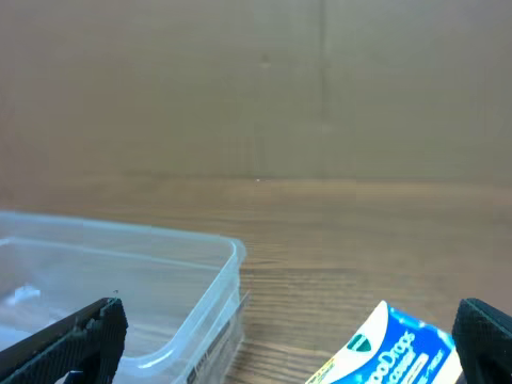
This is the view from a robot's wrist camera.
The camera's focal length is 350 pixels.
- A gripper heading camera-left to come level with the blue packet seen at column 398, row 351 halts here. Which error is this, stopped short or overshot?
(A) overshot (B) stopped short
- (A) overshot
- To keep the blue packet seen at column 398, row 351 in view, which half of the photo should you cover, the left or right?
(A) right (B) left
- (B) left
